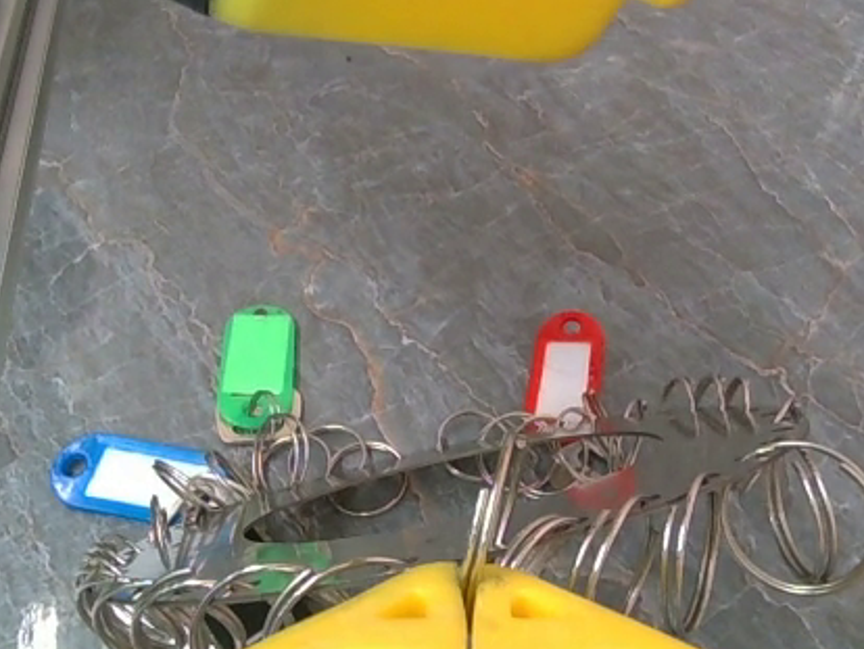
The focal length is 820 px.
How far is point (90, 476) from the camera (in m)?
0.220
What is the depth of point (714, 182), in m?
0.337
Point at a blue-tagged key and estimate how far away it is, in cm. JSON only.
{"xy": [103, 474], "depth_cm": 22.0}
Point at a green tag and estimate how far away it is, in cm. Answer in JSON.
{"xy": [255, 387], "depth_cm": 23.8}
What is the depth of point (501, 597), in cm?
8.2
